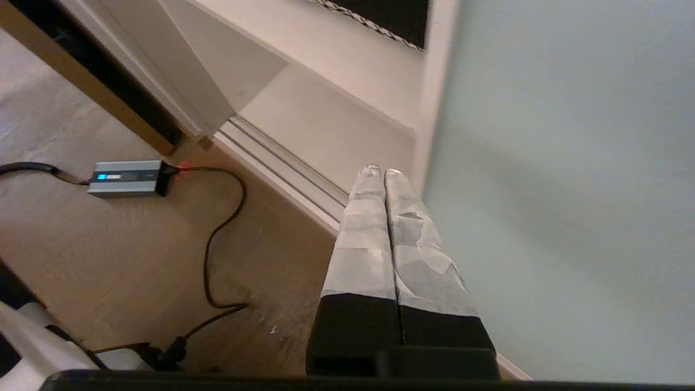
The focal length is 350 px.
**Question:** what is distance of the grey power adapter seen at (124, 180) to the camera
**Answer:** 102.4 cm

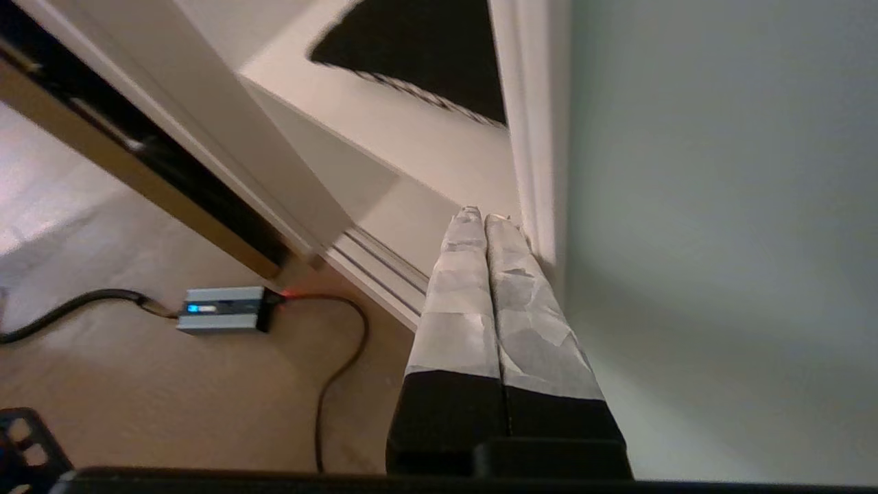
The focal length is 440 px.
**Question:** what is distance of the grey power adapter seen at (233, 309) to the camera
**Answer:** 103.7 cm

